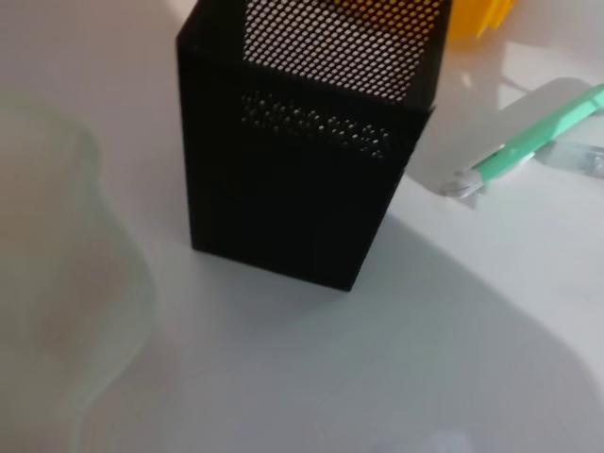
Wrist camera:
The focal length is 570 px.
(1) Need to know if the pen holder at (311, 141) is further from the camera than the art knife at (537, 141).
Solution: No
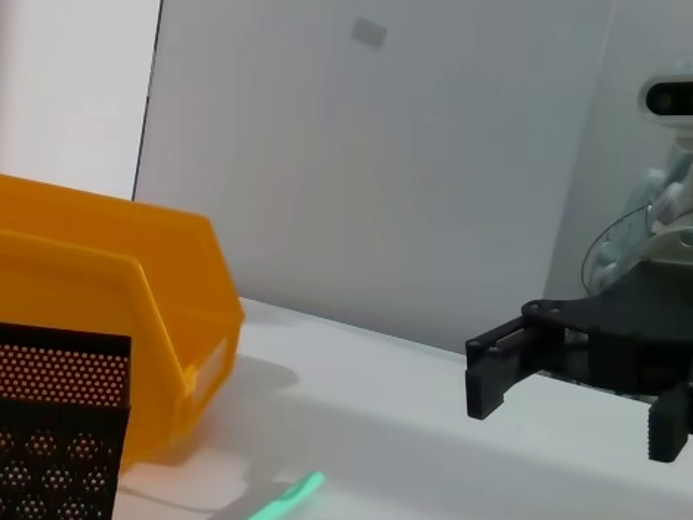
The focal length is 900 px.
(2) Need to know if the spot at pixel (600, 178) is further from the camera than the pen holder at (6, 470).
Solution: Yes
